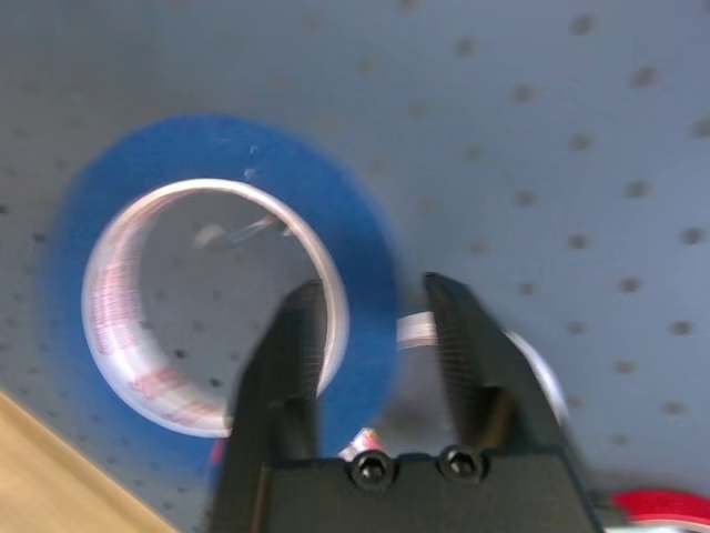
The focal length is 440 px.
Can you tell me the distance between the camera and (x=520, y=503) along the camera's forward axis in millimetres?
62

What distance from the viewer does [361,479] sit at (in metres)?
0.07

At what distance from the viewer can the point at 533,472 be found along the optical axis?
6.7cm

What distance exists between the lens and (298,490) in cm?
6.4

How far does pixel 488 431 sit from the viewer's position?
0.09 metres

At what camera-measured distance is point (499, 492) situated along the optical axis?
64 mm

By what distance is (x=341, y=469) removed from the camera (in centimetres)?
6.8

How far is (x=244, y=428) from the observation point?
78mm
